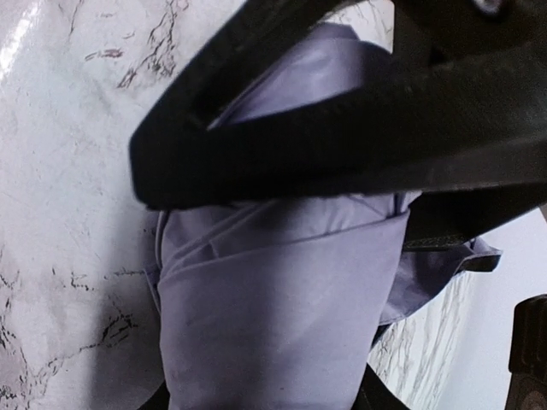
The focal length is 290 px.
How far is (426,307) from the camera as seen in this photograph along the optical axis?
0.855ft

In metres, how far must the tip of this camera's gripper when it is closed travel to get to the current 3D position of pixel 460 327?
0.494

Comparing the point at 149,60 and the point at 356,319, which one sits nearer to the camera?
the point at 356,319

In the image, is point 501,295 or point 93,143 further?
point 501,295

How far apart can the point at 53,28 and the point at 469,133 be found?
0.107m

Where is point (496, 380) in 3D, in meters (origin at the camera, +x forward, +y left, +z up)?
(0.372, -0.442, -0.340)

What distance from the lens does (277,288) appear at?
5.2 centimetres

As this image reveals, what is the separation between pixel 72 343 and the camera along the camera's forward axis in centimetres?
7.2

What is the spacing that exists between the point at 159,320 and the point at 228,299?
0.053 meters

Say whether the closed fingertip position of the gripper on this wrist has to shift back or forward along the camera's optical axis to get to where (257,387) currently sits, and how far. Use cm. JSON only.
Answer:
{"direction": "back", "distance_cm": 4.3}

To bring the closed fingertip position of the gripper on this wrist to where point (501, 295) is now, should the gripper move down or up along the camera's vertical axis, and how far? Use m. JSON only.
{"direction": "down", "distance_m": 0.127}

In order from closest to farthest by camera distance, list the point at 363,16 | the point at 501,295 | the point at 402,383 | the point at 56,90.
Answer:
1. the point at 56,90
2. the point at 363,16
3. the point at 402,383
4. the point at 501,295

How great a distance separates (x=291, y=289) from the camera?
52 millimetres

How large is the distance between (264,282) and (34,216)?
0.224ft

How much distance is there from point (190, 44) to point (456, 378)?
672 mm

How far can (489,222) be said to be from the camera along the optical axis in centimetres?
7.3

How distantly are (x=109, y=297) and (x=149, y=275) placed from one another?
0.016 meters

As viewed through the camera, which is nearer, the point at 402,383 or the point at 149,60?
the point at 149,60

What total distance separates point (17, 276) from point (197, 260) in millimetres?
59

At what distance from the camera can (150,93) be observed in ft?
0.288

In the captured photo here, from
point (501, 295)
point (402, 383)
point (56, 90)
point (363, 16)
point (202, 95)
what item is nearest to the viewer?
point (202, 95)

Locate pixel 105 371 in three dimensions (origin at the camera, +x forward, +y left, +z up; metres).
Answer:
(0.079, 0.055, -0.057)

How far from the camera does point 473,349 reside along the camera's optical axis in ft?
1.414

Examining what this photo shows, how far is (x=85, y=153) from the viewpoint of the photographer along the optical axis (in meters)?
0.076

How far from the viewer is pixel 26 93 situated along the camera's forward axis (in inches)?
2.44

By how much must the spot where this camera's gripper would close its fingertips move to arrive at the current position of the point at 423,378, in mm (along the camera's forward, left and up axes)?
(205, -204, -176)

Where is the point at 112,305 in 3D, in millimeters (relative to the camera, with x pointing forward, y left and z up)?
(82, 49, -33)
